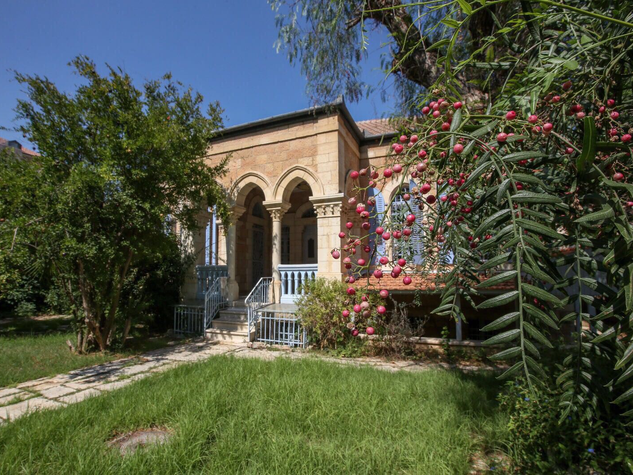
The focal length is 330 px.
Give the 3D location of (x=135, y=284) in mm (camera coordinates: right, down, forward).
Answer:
(-4235, 1086, 7520)

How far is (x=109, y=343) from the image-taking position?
6302 mm

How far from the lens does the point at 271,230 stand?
12484mm

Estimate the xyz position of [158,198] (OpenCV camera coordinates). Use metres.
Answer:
(-2.79, -0.68, 5.69)

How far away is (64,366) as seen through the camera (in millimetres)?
5268

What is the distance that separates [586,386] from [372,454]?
5.61 ft

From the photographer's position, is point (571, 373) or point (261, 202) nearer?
point (571, 373)

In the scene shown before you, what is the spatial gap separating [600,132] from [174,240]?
620 cm

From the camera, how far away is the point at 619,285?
1221 mm

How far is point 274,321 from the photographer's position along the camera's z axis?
280 inches

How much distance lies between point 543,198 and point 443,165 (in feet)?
1.39

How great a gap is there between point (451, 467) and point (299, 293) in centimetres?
505

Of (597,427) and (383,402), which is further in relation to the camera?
(383,402)

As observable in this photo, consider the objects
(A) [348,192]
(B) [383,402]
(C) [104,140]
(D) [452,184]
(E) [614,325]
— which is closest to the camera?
(E) [614,325]

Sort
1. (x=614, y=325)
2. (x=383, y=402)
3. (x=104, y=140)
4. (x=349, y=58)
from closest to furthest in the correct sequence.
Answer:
(x=614, y=325) < (x=383, y=402) < (x=104, y=140) < (x=349, y=58)

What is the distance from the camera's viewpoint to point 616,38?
127 cm

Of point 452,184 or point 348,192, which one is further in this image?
point 348,192

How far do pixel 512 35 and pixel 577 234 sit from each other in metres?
4.72

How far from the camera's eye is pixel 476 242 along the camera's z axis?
6.79ft

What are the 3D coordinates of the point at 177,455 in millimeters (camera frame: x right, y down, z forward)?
(-1040, 1633, 2424)

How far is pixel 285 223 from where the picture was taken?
12.3 metres

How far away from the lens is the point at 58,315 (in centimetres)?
1164

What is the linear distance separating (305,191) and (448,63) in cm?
1049
